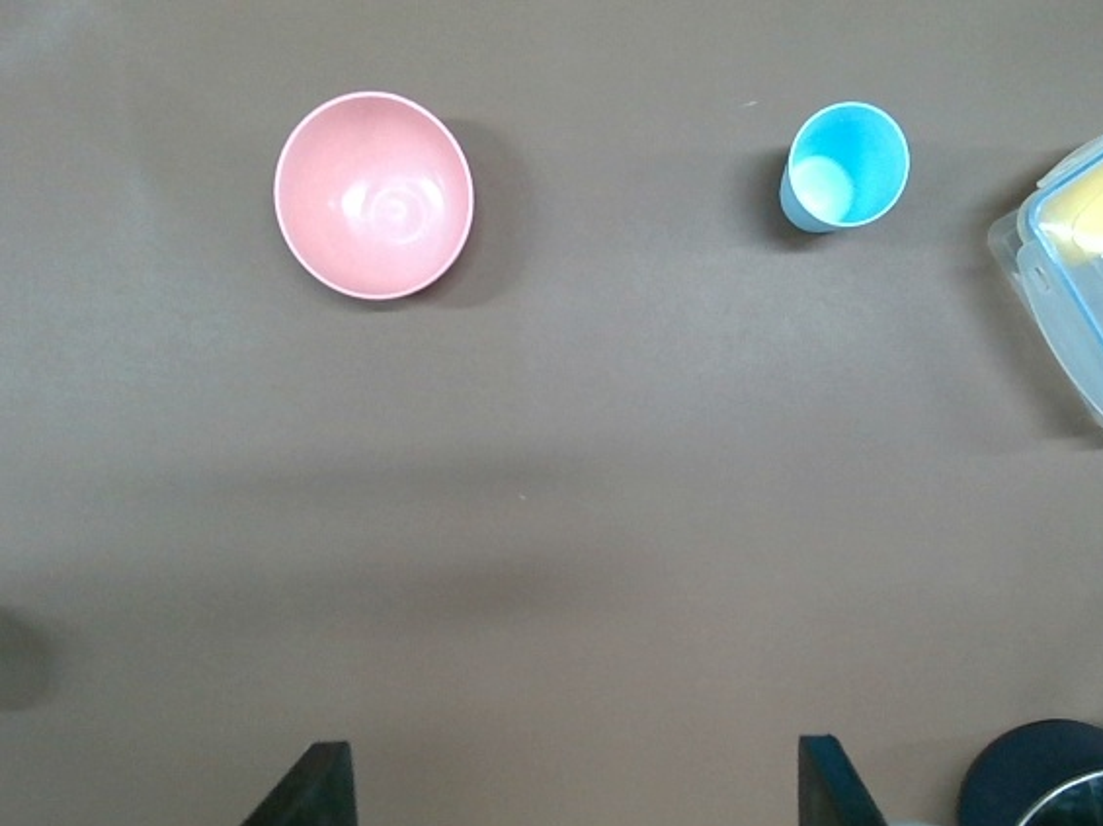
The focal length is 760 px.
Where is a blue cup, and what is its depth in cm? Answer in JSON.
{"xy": [848, 166], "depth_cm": 53.8}
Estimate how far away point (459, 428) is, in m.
0.576
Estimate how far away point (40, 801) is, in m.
0.616
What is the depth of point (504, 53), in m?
0.541
